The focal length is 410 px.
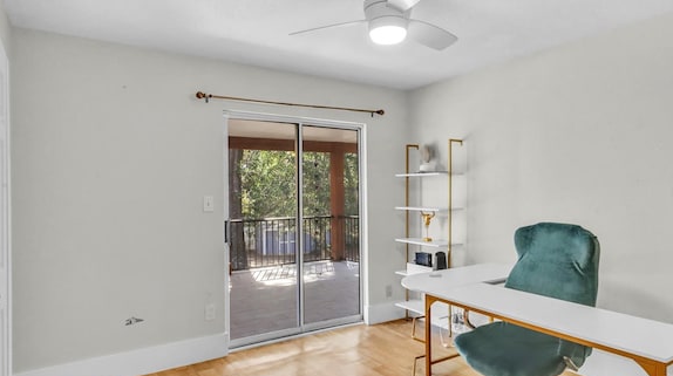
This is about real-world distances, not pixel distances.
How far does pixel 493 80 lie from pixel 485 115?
306 millimetres

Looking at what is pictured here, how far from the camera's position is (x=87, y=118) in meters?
2.95

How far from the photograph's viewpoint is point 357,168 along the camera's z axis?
172 inches

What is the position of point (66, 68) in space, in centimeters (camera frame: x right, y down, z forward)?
(-188, -83, 288)

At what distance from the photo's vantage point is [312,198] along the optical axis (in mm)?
4104

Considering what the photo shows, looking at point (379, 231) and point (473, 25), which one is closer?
point (473, 25)

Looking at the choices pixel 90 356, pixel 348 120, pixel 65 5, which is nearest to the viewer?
pixel 65 5

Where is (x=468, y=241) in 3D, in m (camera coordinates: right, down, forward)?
(1.22, 0.50, 3.84)

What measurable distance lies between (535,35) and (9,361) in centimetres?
398

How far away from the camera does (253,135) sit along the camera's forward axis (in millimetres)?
3789

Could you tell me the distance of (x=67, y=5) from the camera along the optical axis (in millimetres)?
2419

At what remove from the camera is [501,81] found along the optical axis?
358 centimetres

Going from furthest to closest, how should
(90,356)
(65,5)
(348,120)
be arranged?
(348,120)
(90,356)
(65,5)

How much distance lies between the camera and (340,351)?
138 inches

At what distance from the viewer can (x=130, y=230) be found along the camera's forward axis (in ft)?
10.1

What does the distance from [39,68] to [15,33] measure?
9.6 inches

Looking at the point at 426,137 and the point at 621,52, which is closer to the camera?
the point at 621,52

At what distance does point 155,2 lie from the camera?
2380 millimetres

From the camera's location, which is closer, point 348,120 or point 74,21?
point 74,21

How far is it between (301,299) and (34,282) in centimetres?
213

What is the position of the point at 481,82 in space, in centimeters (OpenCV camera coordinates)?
(131, -95, 375)

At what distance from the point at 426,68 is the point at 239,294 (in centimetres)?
265

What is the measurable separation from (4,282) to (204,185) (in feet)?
4.77
